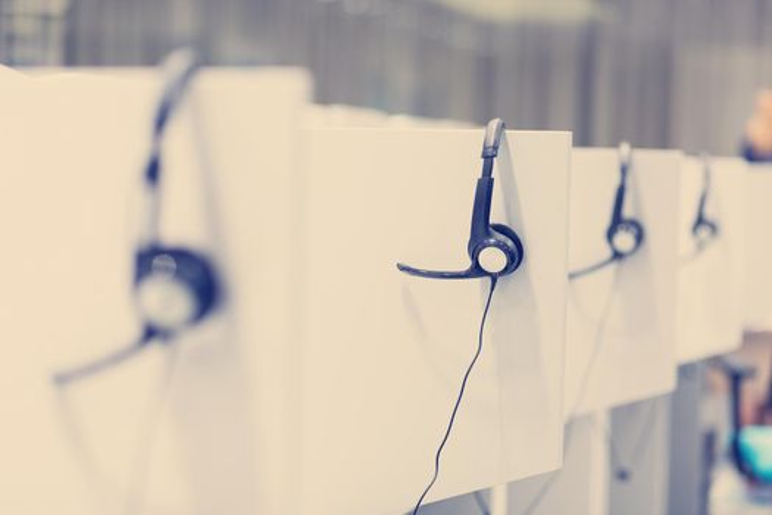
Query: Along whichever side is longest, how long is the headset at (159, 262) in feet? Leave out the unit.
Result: 0.8
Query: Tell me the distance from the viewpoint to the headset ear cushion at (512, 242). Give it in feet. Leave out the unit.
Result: 4.7
